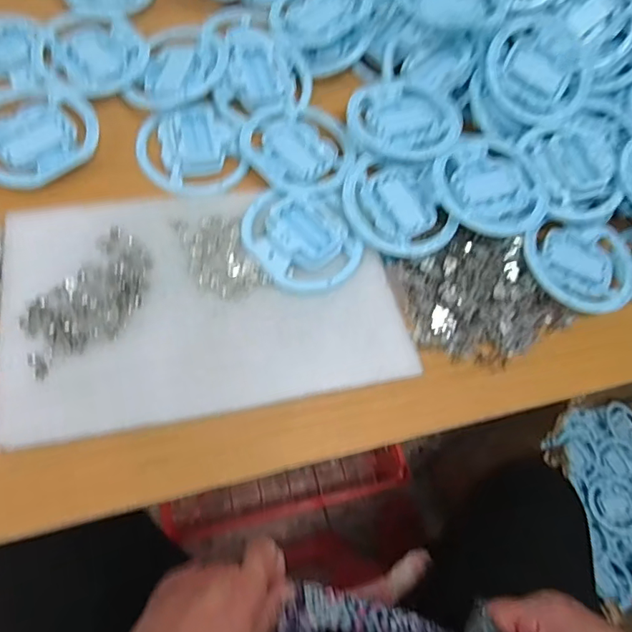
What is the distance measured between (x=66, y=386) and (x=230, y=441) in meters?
0.12

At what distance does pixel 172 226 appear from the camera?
0.42 m

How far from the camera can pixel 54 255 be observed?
1.288 ft

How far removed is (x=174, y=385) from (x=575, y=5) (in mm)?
561

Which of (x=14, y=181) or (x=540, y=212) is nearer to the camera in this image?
(x=14, y=181)

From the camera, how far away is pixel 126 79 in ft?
1.52

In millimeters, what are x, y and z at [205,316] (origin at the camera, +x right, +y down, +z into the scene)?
(-88, -1, 402)

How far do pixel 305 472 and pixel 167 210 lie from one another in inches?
31.49

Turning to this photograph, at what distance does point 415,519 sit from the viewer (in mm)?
1079

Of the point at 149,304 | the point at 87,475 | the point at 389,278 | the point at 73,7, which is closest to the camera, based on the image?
the point at 87,475

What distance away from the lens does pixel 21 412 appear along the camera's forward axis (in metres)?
0.35

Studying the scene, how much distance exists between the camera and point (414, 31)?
0.50m

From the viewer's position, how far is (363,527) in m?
1.09

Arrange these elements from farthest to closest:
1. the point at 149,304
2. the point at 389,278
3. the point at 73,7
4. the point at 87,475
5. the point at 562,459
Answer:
the point at 562,459 → the point at 73,7 → the point at 389,278 → the point at 149,304 → the point at 87,475

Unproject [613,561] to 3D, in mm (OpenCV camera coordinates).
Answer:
(607, 499, 1112)

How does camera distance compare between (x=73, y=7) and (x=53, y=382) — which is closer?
(x=53, y=382)

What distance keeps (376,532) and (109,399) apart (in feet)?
2.81

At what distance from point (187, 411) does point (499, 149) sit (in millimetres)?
375

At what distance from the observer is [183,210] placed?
43.4 centimetres

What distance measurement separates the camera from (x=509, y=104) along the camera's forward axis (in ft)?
1.64

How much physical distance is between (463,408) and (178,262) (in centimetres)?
26.0

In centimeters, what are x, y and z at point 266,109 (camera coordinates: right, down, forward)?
(-4.8, -19.8, 47.6)
